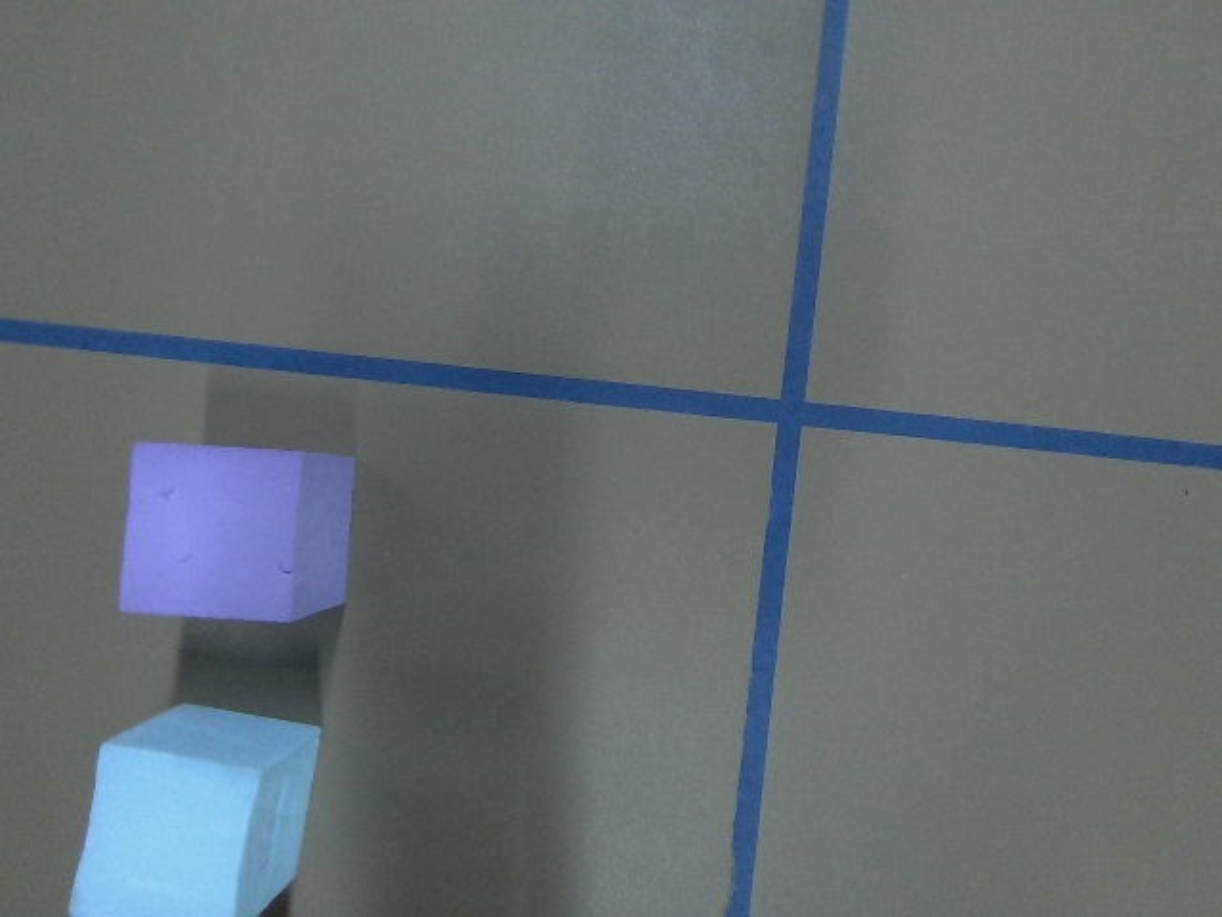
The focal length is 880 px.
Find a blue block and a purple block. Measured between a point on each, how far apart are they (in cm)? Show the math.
Blue block: pixel (191, 835), depth ≈ 28.4 cm
Purple block: pixel (233, 532), depth ≈ 30.2 cm
Offset across the image ≈ 9.7 cm
Depth offset = 30.2 − 28.4 = 1.8 cm
Straight-line distance = √(offset across the image² + depth offset²) = √(9.7² + 1.8²) = 9.9 cm
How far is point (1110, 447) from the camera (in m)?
0.358
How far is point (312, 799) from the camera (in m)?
0.361
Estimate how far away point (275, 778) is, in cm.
30.4
